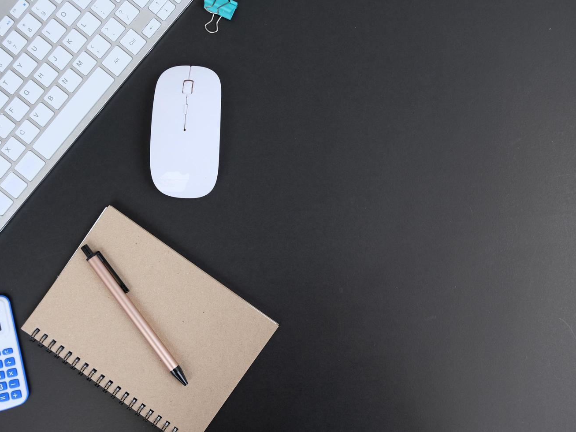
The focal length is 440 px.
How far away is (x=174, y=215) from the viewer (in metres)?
0.59

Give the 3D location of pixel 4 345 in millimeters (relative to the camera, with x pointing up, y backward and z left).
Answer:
(-166, -567, 363)

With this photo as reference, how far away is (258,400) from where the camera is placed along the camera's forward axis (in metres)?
0.60

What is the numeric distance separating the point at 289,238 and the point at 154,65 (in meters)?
0.29

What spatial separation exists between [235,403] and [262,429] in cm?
5

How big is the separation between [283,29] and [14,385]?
58cm

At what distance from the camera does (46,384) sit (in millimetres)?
577

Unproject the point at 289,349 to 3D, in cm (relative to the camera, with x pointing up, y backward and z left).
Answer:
(-18, -60, 0)

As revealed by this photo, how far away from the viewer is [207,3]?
59cm

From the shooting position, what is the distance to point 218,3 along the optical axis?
591mm

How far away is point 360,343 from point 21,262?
1.51ft

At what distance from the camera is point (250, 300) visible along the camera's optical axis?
59cm

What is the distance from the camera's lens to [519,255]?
23.9 inches

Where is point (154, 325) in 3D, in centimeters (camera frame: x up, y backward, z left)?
(-14, -58, 17)

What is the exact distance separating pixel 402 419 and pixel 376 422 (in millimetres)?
36

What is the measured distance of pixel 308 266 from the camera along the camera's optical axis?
60 centimetres

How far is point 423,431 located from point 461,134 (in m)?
0.41

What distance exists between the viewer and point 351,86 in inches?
24.0
